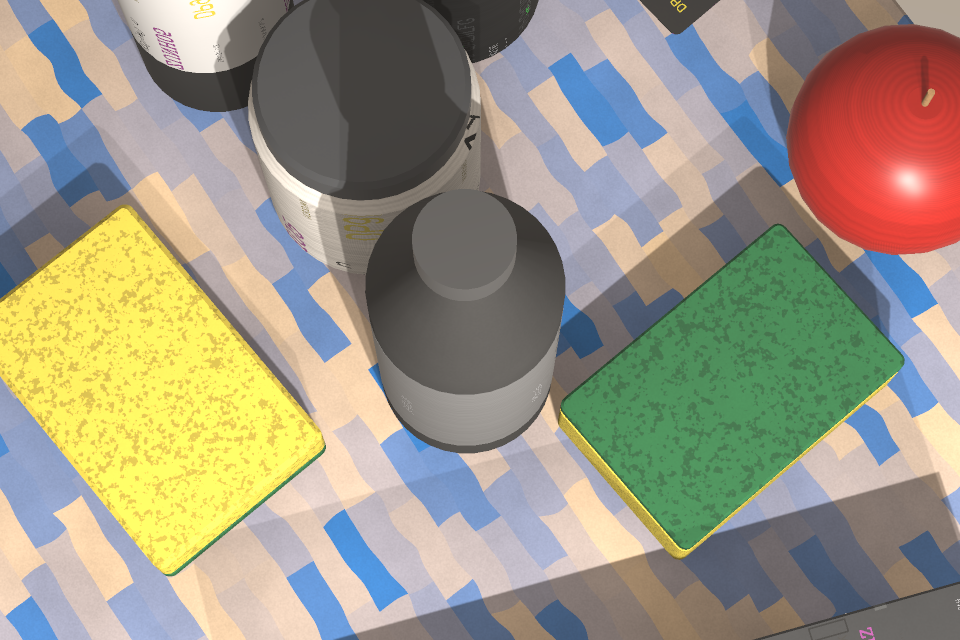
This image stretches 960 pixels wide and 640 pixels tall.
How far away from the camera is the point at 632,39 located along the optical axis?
782mm

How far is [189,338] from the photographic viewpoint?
28.66 inches

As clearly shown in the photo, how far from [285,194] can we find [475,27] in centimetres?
10.0

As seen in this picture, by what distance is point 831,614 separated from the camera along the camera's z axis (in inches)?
28.68

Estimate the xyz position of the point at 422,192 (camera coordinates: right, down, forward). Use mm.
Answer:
(-19, -42, 684)

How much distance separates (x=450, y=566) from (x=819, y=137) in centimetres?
19.7

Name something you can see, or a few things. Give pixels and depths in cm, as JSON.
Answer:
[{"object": "jar", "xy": [361, 120], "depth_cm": 67.1}, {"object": "sponge", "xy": [728, 390], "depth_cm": 71.6}]

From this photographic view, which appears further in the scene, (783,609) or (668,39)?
(668,39)

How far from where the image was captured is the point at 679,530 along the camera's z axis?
2.309ft

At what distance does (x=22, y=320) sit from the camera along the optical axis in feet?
2.393

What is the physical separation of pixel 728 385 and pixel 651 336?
3.2cm

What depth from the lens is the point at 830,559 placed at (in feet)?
2.406

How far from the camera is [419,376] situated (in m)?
0.639

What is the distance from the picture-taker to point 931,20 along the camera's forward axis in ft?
5.273

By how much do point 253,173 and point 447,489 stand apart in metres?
0.139

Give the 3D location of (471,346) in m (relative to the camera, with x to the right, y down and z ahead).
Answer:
(-0.003, 0.008, 0.620)

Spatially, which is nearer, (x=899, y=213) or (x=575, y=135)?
(x=899, y=213)
